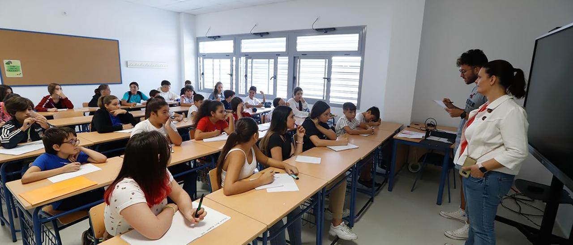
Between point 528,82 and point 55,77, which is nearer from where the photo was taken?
point 528,82

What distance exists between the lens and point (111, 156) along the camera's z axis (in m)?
3.39

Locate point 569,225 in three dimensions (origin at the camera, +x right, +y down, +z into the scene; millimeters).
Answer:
(2625, 961, 2492)

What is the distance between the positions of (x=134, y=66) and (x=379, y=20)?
6336 mm

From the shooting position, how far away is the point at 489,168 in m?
1.64

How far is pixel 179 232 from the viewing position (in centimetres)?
131

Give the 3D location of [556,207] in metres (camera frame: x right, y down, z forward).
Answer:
(2.01, 0.63, 2.00)

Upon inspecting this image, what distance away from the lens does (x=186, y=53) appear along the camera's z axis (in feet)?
27.3

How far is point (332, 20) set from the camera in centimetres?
574

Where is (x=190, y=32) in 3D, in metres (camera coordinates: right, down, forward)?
(-2.97, -2.79, 8.30)

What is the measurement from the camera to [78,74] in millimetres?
6402

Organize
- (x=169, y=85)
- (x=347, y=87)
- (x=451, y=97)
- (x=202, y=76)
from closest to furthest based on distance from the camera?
(x=451, y=97) < (x=347, y=87) < (x=169, y=85) < (x=202, y=76)

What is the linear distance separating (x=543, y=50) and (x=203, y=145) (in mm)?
3220

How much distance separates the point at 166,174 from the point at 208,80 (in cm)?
739

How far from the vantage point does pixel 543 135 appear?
6.36ft

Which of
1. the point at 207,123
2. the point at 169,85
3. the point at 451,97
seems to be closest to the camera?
the point at 207,123

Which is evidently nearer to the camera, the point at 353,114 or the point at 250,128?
the point at 250,128

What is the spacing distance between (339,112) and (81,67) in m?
6.22

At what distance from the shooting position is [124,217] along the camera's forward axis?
46.1 inches

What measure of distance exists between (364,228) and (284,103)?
148 inches

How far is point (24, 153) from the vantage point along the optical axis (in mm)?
2441

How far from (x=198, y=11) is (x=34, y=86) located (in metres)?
4.31

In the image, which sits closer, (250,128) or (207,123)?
(250,128)
